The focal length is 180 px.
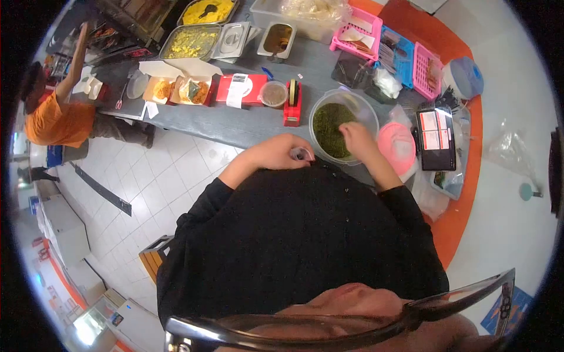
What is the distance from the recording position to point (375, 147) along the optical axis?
1.423 ft

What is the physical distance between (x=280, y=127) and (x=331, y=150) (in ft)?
0.718

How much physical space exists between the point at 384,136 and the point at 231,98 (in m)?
0.584

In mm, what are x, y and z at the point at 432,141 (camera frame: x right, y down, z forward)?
(599, -126, 558)

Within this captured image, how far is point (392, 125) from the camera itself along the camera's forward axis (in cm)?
61.0

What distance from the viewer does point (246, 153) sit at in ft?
1.180

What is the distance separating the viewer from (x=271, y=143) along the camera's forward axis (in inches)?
14.22

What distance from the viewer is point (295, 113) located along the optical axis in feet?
1.931

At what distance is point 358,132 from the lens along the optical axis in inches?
17.36

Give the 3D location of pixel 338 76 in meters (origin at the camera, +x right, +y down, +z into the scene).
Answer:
(0.210, -0.389, 0.635)

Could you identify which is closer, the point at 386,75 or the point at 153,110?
the point at 386,75

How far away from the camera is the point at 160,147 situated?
1.454 metres

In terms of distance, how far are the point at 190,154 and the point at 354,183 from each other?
1.488 m

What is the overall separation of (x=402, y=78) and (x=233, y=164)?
768 mm

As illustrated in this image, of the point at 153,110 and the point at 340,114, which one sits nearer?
the point at 340,114

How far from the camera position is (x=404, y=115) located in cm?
63.8

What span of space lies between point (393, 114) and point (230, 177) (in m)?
0.682

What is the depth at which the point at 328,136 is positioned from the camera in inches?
22.40

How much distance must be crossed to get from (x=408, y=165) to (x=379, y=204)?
1.317 feet

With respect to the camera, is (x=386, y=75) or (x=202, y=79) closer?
(x=386, y=75)

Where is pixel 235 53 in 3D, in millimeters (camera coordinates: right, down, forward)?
(-177, -410, 511)
